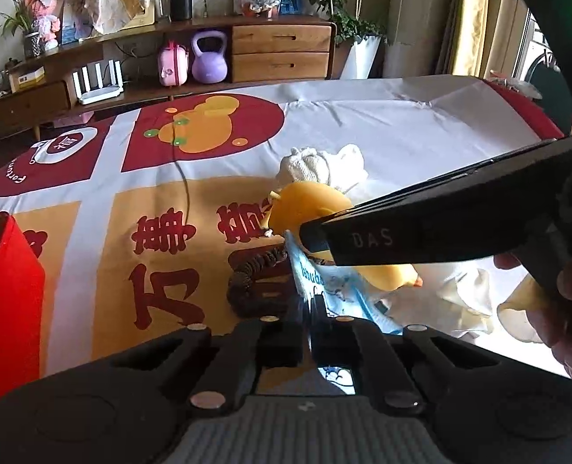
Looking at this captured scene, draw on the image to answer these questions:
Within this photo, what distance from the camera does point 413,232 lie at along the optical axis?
0.098 m

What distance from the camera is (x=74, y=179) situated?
1.067ft

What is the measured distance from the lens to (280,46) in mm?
1436

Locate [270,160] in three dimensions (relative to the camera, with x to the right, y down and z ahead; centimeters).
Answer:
(-1.8, -7.8, 35.7)

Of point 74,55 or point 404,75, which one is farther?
point 404,75

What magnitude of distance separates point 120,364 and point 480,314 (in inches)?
8.18

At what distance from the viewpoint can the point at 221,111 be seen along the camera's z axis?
1.477ft

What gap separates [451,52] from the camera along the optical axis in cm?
140.9

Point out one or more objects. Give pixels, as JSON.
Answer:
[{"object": "blue printed packet", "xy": [335, 287]}]

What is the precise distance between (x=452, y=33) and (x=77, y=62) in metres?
1.954

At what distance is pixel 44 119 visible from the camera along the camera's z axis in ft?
4.264

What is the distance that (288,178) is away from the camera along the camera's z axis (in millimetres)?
269

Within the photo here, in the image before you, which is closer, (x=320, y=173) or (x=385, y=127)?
(x=320, y=173)

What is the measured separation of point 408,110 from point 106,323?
509 mm

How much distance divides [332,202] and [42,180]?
35.5 cm

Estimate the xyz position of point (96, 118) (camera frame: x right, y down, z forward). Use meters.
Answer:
(-1.080, -0.630, 1.575)

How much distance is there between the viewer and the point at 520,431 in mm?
41

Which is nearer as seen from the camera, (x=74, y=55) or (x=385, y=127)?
(x=385, y=127)
